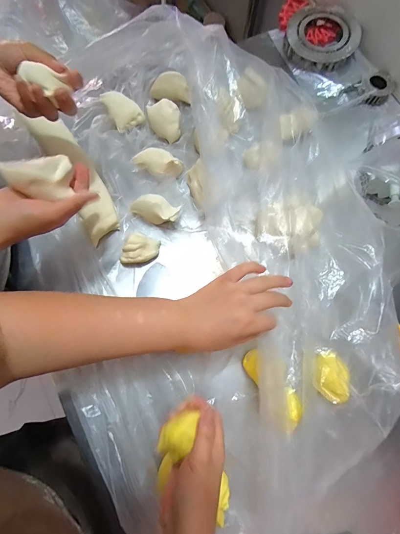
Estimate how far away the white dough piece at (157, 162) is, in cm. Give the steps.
Edge pixels: (140, 151), (180, 174)
Physical span: about 8.1 cm
Span in pixels = sqrt((180 - 140)^2 + (174 - 151)^2) = 46 px
Focal length: about 280 px
Depth = focal length * physical span / span in pixels = 280 * 8.1 / 46 = 49.3 cm
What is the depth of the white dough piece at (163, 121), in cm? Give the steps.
Edge pixels: (169, 100), (169, 143)
Physical span: about 8.2 cm
Span in pixels = 143 - 100 = 43 px
Depth = focal length * physical span / span in pixels = 280 * 8.2 / 43 = 53.4 cm
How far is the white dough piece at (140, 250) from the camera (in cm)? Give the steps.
Edge pixels: (121, 249), (159, 249)
Physical span: about 6.2 cm
Span in pixels = 159 - 121 = 38 px
Depth = focal length * physical span / span in pixels = 280 * 6.2 / 38 = 45.7 cm
